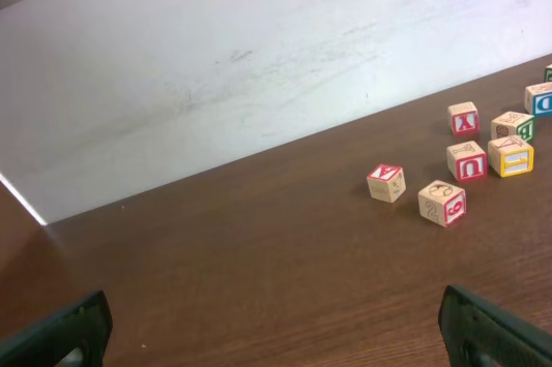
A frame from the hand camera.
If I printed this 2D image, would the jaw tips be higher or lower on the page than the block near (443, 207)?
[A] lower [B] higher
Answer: [A] lower
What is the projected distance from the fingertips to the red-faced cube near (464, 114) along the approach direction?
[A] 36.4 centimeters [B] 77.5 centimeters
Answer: [A] 36.4 centimeters
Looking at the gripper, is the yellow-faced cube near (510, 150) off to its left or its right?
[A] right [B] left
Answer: [A] right
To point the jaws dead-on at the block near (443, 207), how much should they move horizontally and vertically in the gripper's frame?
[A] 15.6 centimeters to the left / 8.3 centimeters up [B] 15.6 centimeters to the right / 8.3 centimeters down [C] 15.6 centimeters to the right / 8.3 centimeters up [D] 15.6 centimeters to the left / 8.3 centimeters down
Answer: [B] 15.6 centimeters to the right / 8.3 centimeters down
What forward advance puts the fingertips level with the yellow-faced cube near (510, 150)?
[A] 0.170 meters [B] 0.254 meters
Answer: [B] 0.254 meters
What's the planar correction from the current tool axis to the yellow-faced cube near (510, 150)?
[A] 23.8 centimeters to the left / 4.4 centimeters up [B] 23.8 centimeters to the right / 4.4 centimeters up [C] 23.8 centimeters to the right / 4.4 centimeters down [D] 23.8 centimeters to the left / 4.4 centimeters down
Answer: [C] 23.8 centimeters to the right / 4.4 centimeters down
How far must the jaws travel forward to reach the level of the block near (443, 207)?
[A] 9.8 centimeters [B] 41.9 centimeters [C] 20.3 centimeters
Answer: [C] 20.3 centimeters
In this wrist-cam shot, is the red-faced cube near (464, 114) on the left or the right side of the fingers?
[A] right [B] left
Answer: [A] right
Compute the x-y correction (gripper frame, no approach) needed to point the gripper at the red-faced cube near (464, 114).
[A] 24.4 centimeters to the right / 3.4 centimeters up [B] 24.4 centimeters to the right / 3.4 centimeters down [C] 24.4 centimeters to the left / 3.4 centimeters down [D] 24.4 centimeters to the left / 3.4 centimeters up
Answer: [B] 24.4 centimeters to the right / 3.4 centimeters down
